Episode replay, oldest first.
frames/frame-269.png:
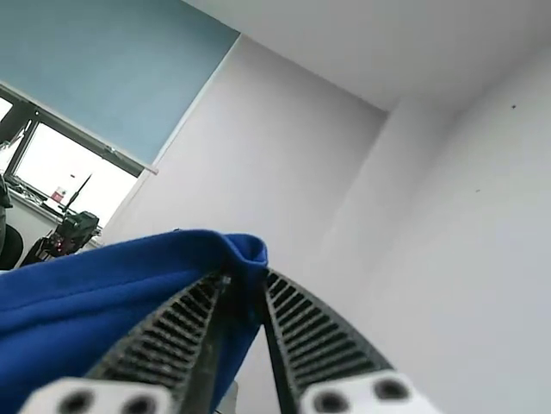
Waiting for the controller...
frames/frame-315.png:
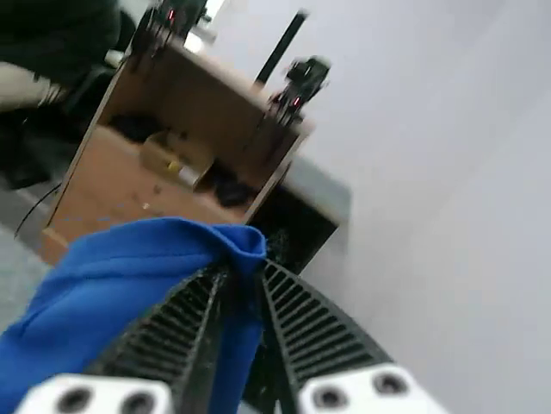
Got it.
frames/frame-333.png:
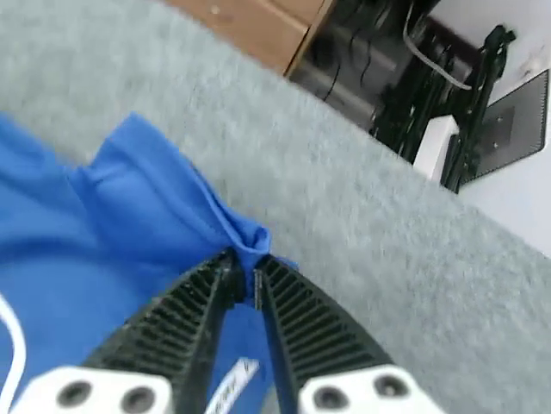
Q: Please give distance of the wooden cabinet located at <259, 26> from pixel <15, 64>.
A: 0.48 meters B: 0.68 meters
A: B
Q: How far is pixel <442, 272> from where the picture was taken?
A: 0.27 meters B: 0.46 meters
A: A
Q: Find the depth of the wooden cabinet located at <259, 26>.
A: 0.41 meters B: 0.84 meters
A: B
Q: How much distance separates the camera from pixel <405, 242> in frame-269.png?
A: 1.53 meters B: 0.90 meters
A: A
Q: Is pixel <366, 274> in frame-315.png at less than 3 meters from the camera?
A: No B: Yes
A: B
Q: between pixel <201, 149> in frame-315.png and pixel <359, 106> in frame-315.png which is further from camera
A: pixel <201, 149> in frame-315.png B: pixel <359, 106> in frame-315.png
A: B
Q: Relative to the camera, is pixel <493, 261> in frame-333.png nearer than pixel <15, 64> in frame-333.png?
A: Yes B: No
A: B
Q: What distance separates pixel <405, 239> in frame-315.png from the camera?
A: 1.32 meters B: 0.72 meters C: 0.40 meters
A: A
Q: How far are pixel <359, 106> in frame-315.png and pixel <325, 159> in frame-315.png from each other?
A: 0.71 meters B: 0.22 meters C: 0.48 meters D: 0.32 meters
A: B
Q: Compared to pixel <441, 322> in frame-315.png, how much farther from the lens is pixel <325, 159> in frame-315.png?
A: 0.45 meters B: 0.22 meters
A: B
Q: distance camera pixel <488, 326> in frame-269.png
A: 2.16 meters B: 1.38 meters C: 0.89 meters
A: C
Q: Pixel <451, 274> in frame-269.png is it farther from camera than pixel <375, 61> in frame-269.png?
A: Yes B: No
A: B
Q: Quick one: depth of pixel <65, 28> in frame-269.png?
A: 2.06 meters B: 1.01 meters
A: A
